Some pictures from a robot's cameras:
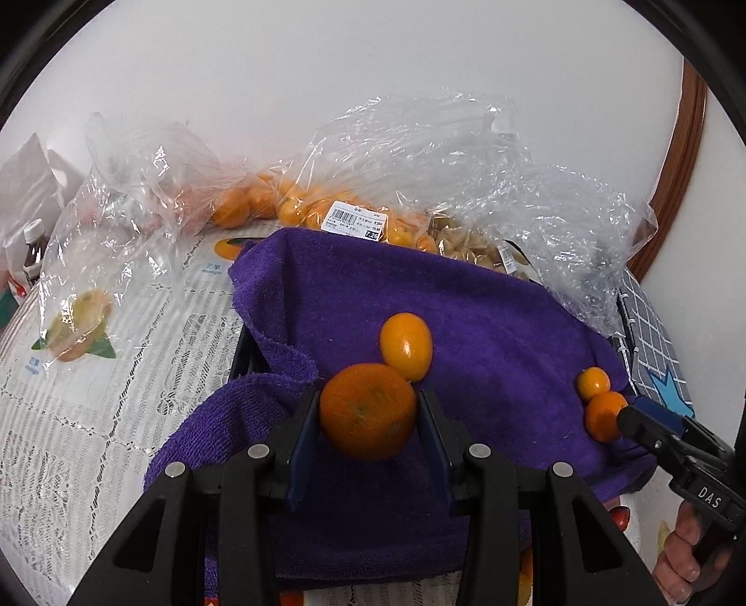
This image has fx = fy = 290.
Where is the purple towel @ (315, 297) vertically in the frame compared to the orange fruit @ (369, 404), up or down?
Up.
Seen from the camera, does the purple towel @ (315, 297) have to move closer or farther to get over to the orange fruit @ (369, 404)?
Closer.
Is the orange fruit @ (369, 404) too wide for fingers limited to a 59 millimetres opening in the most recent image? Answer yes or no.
No.
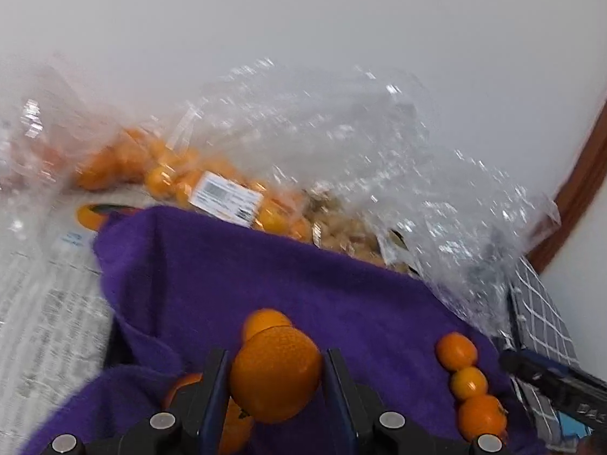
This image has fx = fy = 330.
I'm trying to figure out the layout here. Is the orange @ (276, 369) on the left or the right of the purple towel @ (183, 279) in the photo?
Right.
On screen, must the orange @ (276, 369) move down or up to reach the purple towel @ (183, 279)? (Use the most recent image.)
Up.
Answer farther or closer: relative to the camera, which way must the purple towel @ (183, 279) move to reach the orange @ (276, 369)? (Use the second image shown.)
Closer.
